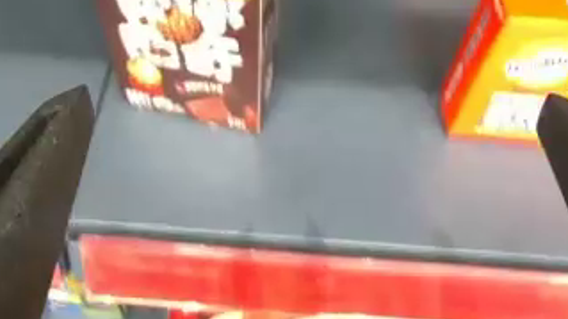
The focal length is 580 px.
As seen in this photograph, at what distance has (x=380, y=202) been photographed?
0.333m

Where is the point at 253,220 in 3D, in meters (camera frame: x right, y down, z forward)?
(-0.017, 0.033, 0.324)

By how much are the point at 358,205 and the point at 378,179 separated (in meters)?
0.022

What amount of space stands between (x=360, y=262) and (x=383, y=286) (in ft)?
0.062

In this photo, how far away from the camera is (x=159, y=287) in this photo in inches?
12.82

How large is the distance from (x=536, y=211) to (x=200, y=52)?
0.681ft

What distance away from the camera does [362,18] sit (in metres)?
0.409

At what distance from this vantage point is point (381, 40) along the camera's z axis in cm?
39.8

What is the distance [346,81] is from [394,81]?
0.032m

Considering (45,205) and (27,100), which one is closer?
(45,205)

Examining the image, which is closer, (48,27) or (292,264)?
(292,264)

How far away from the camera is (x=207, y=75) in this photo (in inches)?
12.45

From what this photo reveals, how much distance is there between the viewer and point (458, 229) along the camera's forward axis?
326 millimetres

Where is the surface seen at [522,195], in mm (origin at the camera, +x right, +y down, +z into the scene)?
(137, 20, 338)

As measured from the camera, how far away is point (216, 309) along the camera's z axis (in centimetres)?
33.4

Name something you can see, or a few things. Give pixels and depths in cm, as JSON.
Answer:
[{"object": "red price strip", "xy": [426, 278], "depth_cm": 31.7}]

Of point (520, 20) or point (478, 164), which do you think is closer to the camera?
point (520, 20)

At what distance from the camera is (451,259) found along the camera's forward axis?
0.317m
